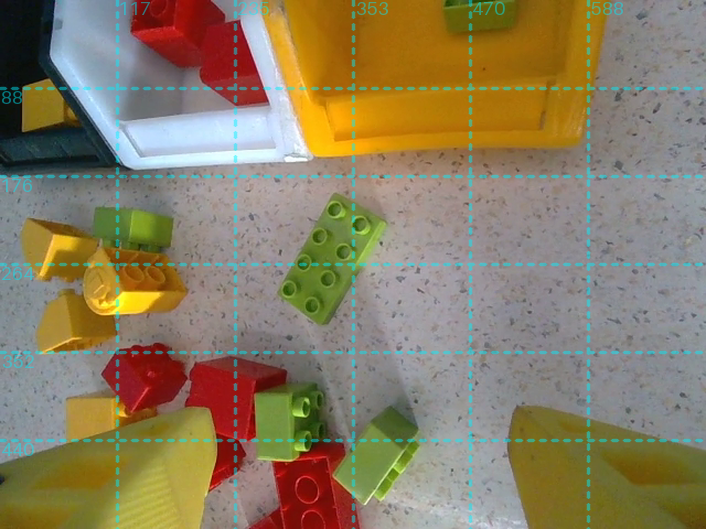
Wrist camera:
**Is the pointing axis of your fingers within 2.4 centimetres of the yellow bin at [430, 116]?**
No.

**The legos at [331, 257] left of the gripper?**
Yes.

